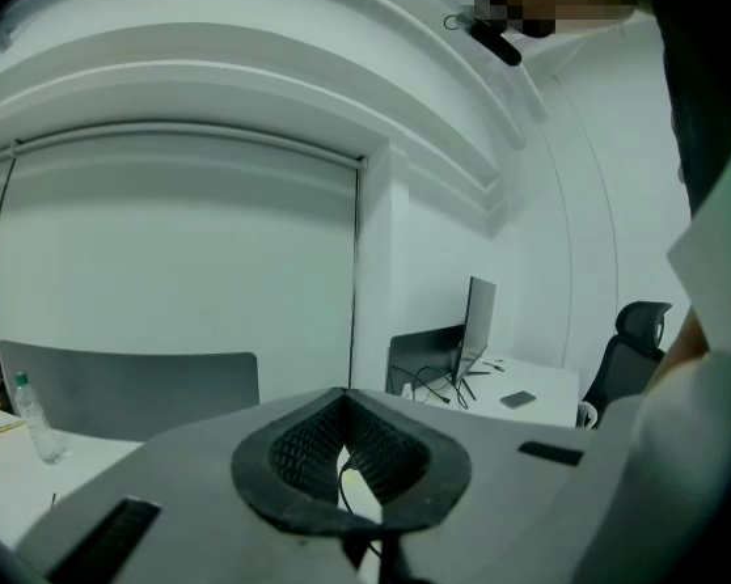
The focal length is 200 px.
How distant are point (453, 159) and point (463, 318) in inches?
38.41

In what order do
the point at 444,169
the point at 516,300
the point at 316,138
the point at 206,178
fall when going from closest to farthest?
the point at 206,178 < the point at 316,138 < the point at 444,169 < the point at 516,300

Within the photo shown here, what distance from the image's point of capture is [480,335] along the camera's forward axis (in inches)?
32.05

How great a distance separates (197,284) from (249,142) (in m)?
0.591

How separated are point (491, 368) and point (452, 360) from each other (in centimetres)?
29.2

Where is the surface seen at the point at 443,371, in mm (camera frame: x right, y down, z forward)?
(377, 376, 884)

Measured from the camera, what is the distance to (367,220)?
0.839 m

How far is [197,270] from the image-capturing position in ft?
1.726

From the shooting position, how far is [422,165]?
34.35 inches

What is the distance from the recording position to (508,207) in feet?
3.985

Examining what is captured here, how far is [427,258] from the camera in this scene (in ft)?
2.936

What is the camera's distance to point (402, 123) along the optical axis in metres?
0.790

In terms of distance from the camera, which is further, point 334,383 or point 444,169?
point 444,169

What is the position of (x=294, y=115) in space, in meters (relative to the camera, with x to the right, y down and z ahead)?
(-0.248, -0.659, 0.556)

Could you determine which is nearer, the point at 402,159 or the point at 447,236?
the point at 402,159

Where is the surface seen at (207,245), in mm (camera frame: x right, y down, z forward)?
(-535, -163, 542)

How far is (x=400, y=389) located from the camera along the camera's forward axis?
0.703 m

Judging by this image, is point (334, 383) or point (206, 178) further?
point (334, 383)

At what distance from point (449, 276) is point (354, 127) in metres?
0.829

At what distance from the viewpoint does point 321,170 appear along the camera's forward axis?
77.3 cm

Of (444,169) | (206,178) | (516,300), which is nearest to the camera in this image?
(206,178)

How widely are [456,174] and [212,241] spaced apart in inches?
51.63

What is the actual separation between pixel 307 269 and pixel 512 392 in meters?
1.023
